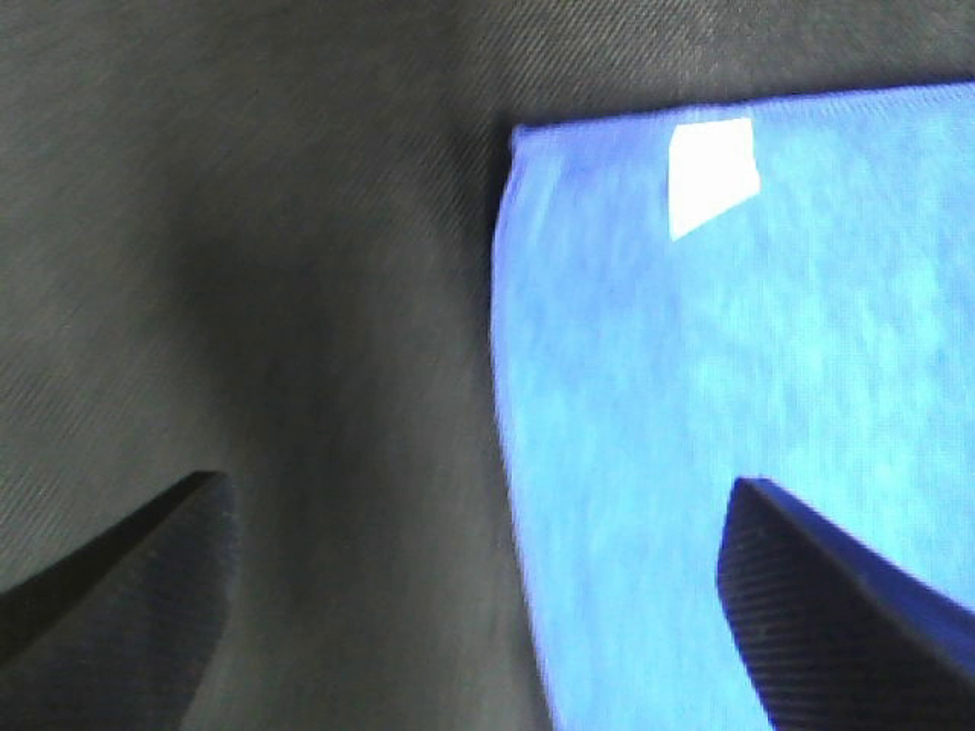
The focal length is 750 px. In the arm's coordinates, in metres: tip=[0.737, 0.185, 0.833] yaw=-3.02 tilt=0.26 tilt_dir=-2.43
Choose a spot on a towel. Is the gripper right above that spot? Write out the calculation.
Towel: at (730, 381)
Where the gripper would land: (403, 367)
Error right in the picture: about 0.103 m
Error up in the picture: about -0.008 m
Picture right, in the arm's axes = (cos(yaw), sin(yaw)) = (cos(-3.02), sin(-3.02)) = (-0.993, -0.121)
Picture up, in the arm's axes = (-sin(yaw), cos(yaw)) = (0.121, -0.993)
Move = error right * picture right + error up * picture up = 0.103 * (-0.993, -0.121) + (-0.008) * (0.121, -0.993) = (-0.103, -0.005) m
Goal = tip + move = (0.737, 0.185) + (-0.103, -0.005) = (0.634, 0.180) m
Length of the move = sqrt((-0.103)^2 + (-0.005)^2) = 0.103 m
Lined up (within 0.02 m)? 0.103 >= 0.02, so no
